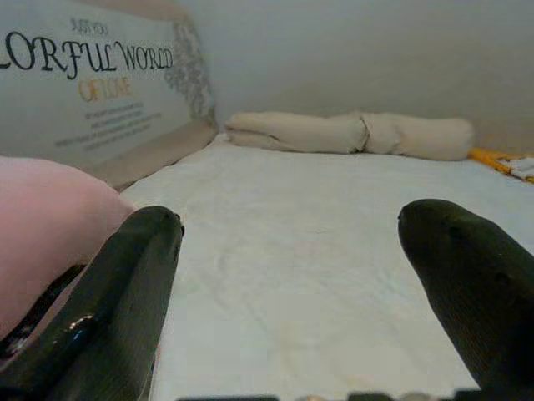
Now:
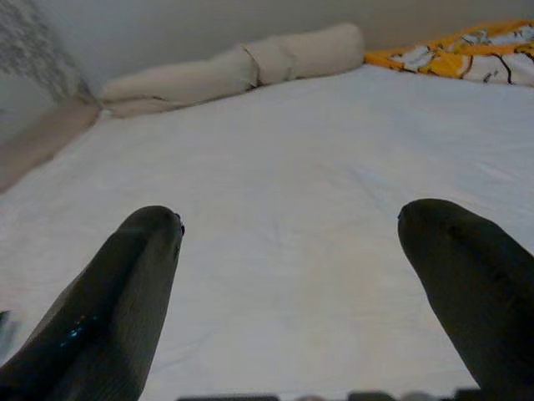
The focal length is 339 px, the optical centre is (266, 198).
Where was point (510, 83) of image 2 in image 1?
out of view
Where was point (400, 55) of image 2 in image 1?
[508, 160]
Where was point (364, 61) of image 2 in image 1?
[468, 156]
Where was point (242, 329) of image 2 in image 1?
[358, 345]
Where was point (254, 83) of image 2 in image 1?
[360, 149]
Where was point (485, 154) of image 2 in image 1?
out of view
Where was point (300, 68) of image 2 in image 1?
[406, 147]
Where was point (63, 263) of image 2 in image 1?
[202, 248]
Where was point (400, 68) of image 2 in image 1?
[505, 172]
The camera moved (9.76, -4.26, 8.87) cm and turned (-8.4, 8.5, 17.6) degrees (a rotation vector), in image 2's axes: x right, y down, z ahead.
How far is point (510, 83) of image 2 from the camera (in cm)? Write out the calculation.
Match in image 1: out of view, so can't triangulate
Depth by eye ~ 71.6 cm
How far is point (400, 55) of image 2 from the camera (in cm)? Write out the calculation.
Match in image 1: (508, 160)
Lens distortion: small
With the camera's turn undone = (508, 160) rotated by (8.4, -8.5, -17.6) degrees = (419, 53)
Parallax in x = 419 - 400 = 19 px
Pixels from centre = 419 - 266 = 153 px
Depth = (focal length * move right - pixels from centre * move ahead) / parallax = (339 * 9.76 - 153 * 8.87) / 19 = (3308.64 - 1357.11) / 19 = 1951.53 / 19 = 102.7 cm
